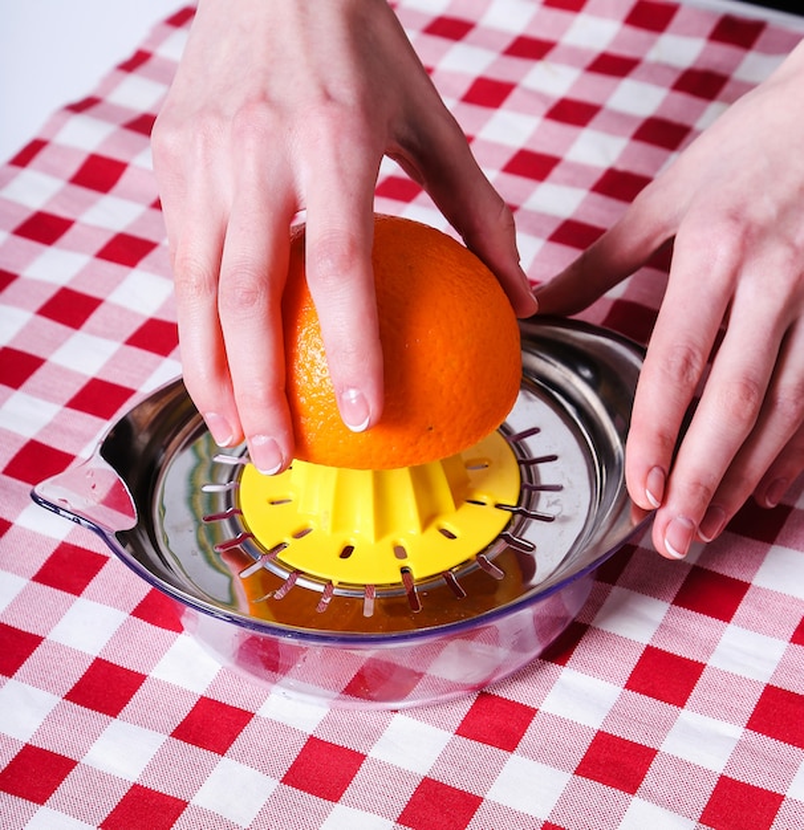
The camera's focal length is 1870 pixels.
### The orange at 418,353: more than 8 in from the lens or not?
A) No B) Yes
B) Yes

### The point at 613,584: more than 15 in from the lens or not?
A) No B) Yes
B) Yes

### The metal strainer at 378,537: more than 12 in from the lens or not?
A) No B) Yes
B) Yes

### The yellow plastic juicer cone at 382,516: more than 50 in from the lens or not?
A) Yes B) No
B) No

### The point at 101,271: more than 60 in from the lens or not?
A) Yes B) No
B) No

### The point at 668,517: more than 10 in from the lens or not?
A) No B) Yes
B) Yes

